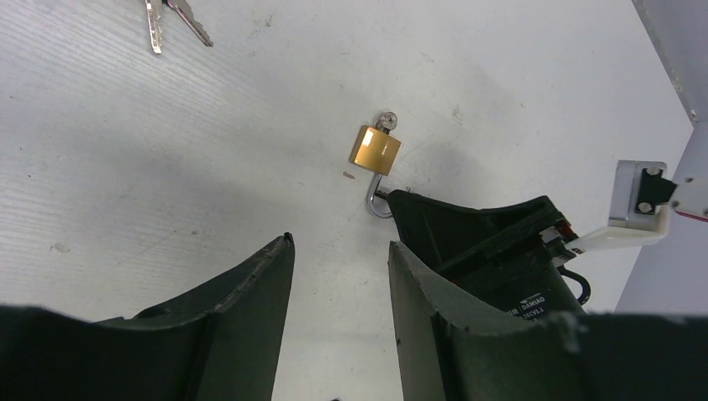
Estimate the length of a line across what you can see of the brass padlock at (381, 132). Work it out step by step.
Actual span: about 5.2 cm
Edges: (368, 169), (390, 112)
Span in the image = sqrt((390 - 368)^2 + (169 - 112)^2) = 61 px
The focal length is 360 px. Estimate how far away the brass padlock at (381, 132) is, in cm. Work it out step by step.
Depth = focal length * actual span / span in the image = 360 * 5.2 / 61 = 30.7 cm
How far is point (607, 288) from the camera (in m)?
0.66
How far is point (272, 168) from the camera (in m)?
0.26
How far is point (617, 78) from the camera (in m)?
0.49
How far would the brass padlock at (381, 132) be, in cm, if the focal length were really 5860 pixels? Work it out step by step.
Depth = focal length * actual span / span in the image = 5860 * 5.2 / 61 = 499.5 cm
